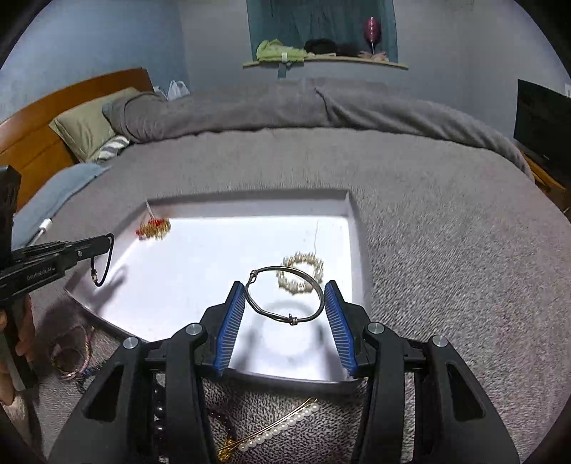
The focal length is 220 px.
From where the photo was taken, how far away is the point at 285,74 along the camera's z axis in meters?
1.73

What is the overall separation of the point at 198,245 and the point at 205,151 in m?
0.39

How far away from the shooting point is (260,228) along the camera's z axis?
0.25 m

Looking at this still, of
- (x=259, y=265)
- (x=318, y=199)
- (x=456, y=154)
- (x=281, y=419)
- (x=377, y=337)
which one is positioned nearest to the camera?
(x=377, y=337)

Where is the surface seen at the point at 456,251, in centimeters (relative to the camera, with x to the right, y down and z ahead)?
(18.4, 1.9, 17.9)

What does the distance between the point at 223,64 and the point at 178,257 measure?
2371 mm

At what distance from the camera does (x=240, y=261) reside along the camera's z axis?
0.21 m

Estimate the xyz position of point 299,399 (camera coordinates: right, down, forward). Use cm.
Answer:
(1.0, 10.2, 10.7)

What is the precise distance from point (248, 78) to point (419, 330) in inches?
94.10

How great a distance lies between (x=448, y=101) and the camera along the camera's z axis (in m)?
1.46

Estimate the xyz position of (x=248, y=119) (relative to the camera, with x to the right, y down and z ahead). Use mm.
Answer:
(-113, -374, 645)

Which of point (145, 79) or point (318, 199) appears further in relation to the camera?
point (145, 79)

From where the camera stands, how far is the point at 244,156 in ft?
1.49

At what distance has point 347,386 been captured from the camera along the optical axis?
0.09 m

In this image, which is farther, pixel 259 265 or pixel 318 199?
pixel 318 199

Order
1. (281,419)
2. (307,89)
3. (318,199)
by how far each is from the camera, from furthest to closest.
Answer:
(307,89)
(318,199)
(281,419)

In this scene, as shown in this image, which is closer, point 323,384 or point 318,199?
point 323,384

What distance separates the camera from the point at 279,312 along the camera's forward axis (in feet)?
0.53

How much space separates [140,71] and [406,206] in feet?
6.59

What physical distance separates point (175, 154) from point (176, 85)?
171.3 cm

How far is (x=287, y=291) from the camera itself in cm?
17.6

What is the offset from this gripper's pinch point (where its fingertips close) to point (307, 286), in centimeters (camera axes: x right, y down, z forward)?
(1.9, 0.6, 4.7)

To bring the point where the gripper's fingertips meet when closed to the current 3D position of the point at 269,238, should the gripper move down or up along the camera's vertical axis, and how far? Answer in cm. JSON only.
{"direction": "up", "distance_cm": 3.2}

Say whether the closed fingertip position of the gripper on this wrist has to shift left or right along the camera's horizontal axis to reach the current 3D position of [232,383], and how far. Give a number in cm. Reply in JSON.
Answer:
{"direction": "left", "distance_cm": 3.4}

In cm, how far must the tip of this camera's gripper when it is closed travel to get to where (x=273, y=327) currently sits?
4.0

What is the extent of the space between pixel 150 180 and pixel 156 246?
0.27 m

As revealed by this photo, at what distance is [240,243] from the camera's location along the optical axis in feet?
0.77
